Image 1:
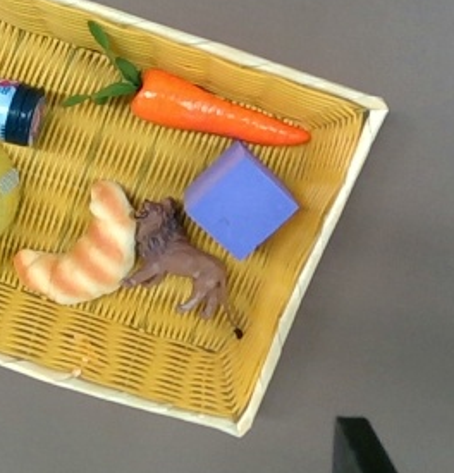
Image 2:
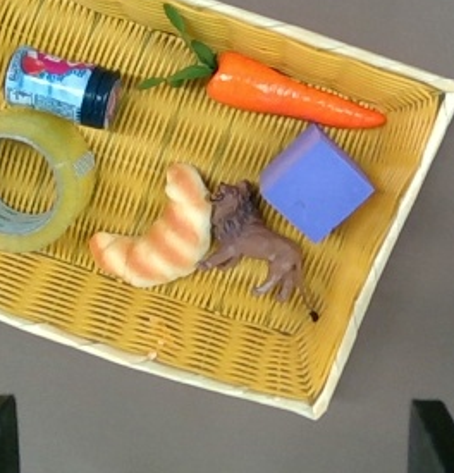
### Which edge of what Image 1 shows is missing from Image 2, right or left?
Right.

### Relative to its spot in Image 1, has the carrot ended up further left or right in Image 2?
Right.

